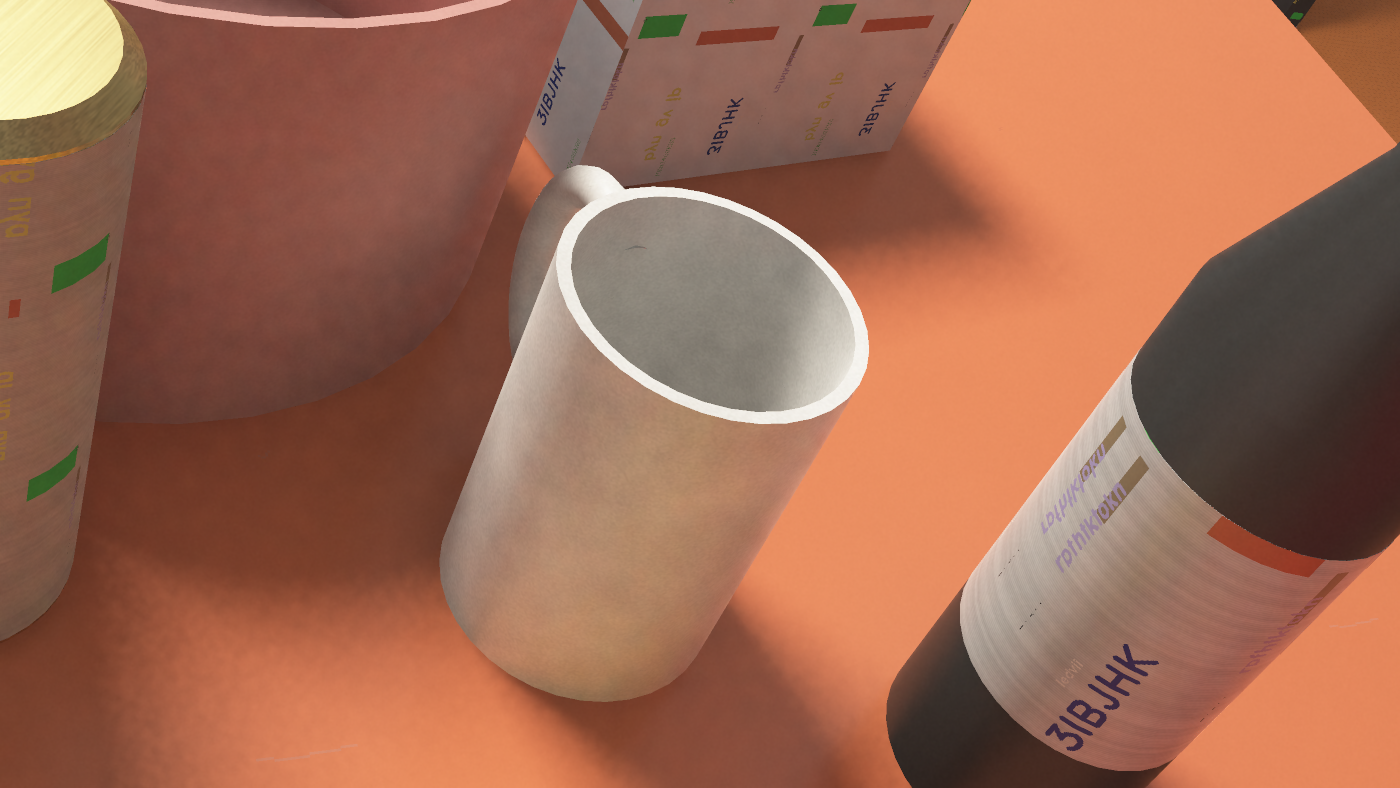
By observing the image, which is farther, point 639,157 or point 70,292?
point 639,157

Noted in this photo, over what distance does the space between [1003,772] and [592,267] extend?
5.59 inches

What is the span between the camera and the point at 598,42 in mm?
467

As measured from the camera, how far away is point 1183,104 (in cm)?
67.2

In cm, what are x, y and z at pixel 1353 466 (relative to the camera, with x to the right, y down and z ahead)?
(11.4, 1.3, 29.2)

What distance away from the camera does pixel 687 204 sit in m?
0.353

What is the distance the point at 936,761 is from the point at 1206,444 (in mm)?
112

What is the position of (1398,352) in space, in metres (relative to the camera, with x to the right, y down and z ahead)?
(0.118, -0.007, 0.284)

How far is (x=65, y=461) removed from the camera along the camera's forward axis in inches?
11.99

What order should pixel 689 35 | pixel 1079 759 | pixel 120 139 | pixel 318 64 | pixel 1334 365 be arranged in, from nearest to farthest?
1. pixel 120 139
2. pixel 1334 365
3. pixel 318 64
4. pixel 1079 759
5. pixel 689 35

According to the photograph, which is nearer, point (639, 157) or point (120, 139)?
point (120, 139)

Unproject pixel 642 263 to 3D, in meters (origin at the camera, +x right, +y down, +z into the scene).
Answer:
(-0.012, -0.028, 0.363)

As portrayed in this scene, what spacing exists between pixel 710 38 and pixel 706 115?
0.103 feet

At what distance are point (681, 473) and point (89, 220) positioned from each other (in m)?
0.117

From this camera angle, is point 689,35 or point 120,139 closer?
point 120,139

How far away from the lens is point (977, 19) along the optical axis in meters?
0.661

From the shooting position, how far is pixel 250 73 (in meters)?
0.316

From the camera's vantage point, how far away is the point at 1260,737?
440 mm

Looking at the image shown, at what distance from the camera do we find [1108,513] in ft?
1.072

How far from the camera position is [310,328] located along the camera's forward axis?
1.253 feet

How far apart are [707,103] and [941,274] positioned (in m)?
0.096

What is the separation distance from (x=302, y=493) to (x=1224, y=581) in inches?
7.98

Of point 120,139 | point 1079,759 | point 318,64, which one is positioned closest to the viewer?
point 120,139
